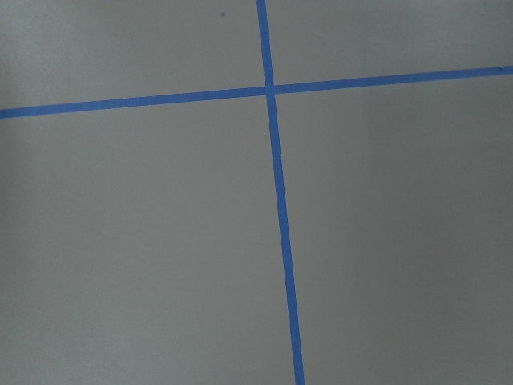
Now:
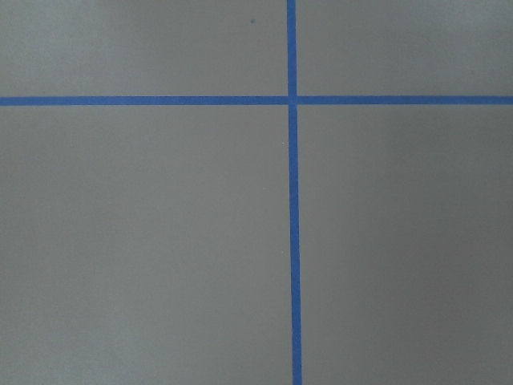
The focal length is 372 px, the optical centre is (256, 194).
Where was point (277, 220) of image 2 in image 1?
[260, 206]
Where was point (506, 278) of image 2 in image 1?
[469, 267]
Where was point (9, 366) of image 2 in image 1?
out of view
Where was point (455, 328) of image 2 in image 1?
[422, 312]
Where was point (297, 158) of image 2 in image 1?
[281, 146]
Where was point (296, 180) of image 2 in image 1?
[280, 167]
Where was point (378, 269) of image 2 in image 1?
[354, 255]
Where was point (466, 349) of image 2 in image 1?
[431, 332]
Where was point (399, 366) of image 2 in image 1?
[370, 348]
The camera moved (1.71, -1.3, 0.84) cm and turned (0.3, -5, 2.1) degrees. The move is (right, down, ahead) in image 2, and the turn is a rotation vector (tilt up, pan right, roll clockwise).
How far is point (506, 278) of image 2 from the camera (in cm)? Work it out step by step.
In image 1: (469, 267)
Lens distortion: small
Without the rotation = (469, 267) rotated by (-0.3, 5, -2.1) degrees = (518, 264)
Disparity in y = 264 - 278 = -14 px
Pixels from centre = 264 - 194 = 70 px
Depth = (focal length * move down - pixels from centre * move ahead) / disparity = (372 * (-1.3) - 70 * 0.84) / (-14) = (-483.6 - 58.8) / (-14) = -542.4 / (-14) = 38.7 cm
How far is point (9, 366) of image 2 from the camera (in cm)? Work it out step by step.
In image 1: out of view, so can't triangulate
Depth by eye: about 40.2 cm
